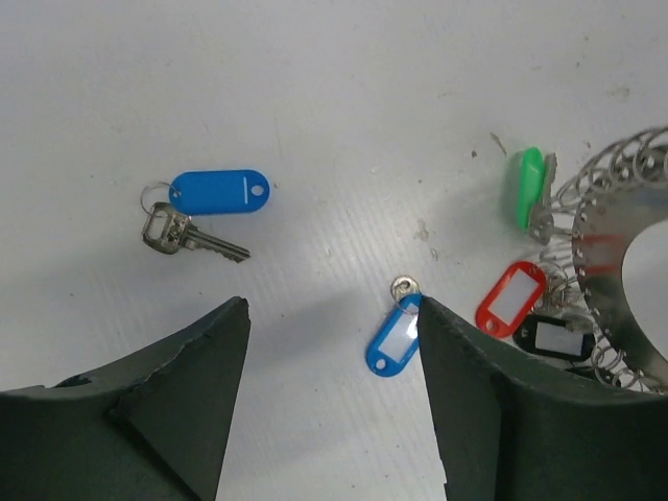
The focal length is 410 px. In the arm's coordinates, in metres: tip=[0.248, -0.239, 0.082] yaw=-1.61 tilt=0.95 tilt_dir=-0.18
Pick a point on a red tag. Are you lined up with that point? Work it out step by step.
Red tag: at (518, 289)
Spot straight below the gripper: (313, 296)
Error right in the image ≈ 0.114 m
Error up in the image ≈ 0.003 m
Image right, in the arm's axes = (cos(yaw), sin(yaw)) = (cos(-1.61), sin(-1.61)) = (-0.039, -0.999)
Image up, in the arm's axes = (-sin(yaw), cos(yaw)) = (0.999, -0.039)
Move = error right × image right + error up × image up = 0.114 × (-0.039, -0.999) + 0.003 × (0.999, -0.039) = (-0.001, -0.114) m
Goal = tip + move = (0.248, -0.239) + (-0.001, -0.114) = (0.247, -0.353) m
Length of the move = √((-0.001)² + (-0.114)²) = 0.114 m
Lined up (within 0.02 m)? 0.114 ≥ 0.02, so no
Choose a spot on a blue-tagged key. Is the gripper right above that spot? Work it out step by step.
Blue-tagged key: at (200, 192)
Spot straight below the gripper: (313, 296)
Error right in the image ≈ -0.056 m
Error up in the image ≈ 0.051 m
Image right, in the arm's axes = (cos(yaw), sin(yaw)) = (cos(-1.61), sin(-1.61)) = (-0.039, -0.999)
Image up, in the arm's axes = (-sin(yaw), cos(yaw)) = (0.999, -0.039)
Move = error right × image right + error up × image up = -0.056 × (-0.039, -0.999) + 0.051 × (0.999, -0.039) = (0.053, 0.054) m
Goal = tip + move = (0.248, -0.239) + (0.053, 0.054) = (0.301, -0.185) m
Length of the move = √(0.053² + 0.054²) = 0.076 m
Lined up (within 0.02 m)? 0.076 ≥ 0.02, so no
